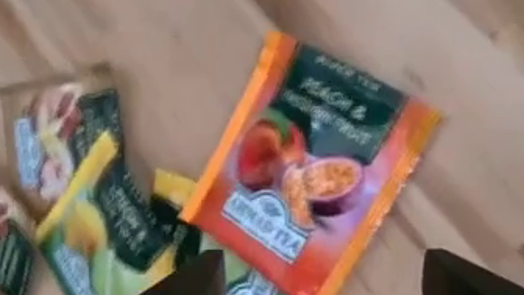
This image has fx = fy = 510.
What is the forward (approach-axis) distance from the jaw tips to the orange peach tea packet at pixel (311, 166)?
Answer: 2.4 in more.
